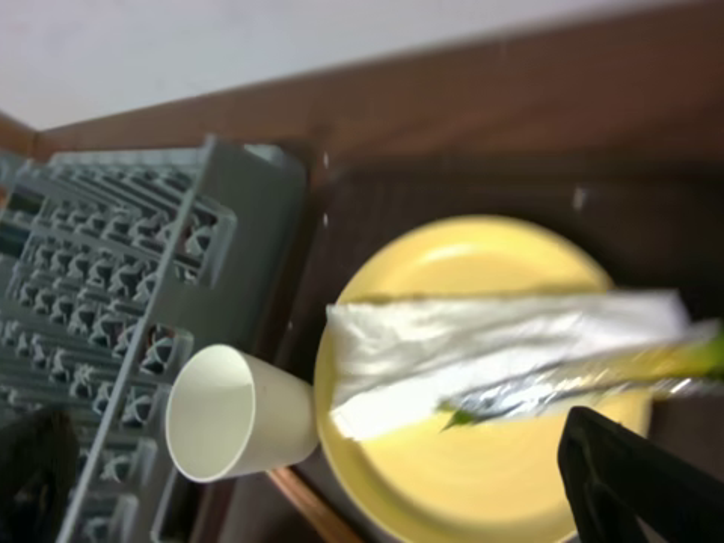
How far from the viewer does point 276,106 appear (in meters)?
0.479

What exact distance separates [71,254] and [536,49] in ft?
1.762

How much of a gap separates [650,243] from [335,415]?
7.91 inches

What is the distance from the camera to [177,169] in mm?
473

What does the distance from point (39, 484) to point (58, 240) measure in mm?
604

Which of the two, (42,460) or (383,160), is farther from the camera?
(383,160)

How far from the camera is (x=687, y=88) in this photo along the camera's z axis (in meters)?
0.288

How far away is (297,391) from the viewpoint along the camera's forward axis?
0.311m

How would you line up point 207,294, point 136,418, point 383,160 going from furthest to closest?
point 383,160
point 207,294
point 136,418

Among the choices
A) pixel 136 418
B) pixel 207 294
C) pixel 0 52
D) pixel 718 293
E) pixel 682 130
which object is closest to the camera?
pixel 718 293

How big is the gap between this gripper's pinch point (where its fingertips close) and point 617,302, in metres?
0.184

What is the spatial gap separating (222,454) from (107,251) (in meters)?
0.324

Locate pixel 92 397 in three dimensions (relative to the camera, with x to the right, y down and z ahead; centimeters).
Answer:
(-26.5, 12.4, 45.6)

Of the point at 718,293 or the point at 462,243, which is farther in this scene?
the point at 462,243

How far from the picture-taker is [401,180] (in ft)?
1.205

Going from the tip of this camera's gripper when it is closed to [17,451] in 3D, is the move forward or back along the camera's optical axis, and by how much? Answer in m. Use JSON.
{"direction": "back", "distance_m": 0.022}

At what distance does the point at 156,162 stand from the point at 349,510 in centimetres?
39.5

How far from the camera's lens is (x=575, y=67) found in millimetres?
327

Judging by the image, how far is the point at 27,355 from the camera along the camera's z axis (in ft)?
1.813

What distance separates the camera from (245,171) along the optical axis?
1.200ft

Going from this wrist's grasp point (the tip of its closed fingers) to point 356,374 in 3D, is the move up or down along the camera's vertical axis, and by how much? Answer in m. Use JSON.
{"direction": "down", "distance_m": 0.031}

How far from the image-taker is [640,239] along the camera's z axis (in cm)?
27.4

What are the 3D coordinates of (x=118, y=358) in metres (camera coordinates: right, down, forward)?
(-0.238, 0.085, 0.456)

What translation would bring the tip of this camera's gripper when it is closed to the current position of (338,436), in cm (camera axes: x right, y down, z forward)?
(-0.6, 7.1, 21.9)

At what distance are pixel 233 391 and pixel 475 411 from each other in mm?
150

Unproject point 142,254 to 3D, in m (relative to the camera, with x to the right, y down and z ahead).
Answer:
(-0.225, -0.018, 0.480)

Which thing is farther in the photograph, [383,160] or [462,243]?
[383,160]
